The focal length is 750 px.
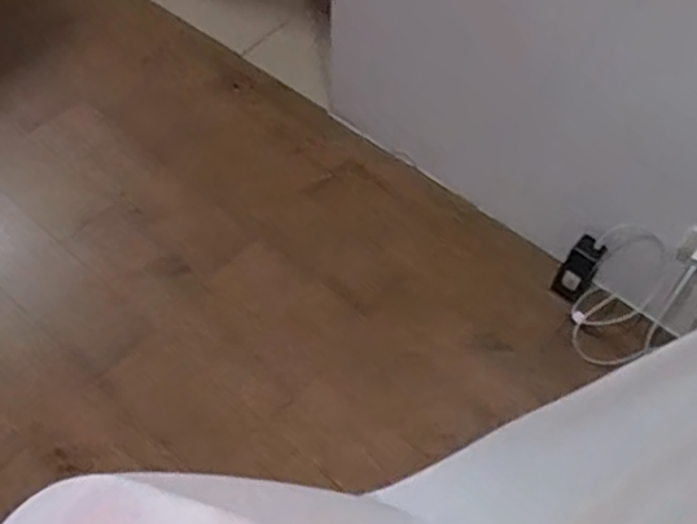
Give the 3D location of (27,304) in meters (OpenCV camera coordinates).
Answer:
(-0.649, 0.085, 1.509)

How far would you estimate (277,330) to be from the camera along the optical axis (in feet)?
4.776

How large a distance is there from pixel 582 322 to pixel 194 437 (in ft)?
2.486

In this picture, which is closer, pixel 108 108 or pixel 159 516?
pixel 159 516

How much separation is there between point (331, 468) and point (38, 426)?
540mm

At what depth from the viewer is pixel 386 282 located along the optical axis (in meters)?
1.534

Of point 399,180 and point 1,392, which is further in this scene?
point 399,180

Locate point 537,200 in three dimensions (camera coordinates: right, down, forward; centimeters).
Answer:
(41.3, -13.5, 163.4)

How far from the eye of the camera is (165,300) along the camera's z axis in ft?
4.978

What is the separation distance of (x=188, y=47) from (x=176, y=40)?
1.19 inches

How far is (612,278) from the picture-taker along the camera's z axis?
1.417 meters

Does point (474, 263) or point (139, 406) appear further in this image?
point (474, 263)

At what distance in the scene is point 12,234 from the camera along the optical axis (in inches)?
62.23

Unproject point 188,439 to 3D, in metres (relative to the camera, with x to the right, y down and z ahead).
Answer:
(-0.287, 0.317, 1.337)

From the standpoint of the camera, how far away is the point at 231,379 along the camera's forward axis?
1405 millimetres

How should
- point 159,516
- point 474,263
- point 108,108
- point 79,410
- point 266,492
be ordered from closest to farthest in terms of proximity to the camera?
point 159,516 < point 266,492 < point 79,410 < point 474,263 < point 108,108

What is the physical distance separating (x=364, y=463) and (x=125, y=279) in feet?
2.043

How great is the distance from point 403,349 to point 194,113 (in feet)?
2.463

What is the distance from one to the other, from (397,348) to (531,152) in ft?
1.726

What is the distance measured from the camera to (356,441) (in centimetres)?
136.5

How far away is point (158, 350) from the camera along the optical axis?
146.0cm

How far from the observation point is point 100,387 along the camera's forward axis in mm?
1414

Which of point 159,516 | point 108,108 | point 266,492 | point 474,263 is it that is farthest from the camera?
point 108,108
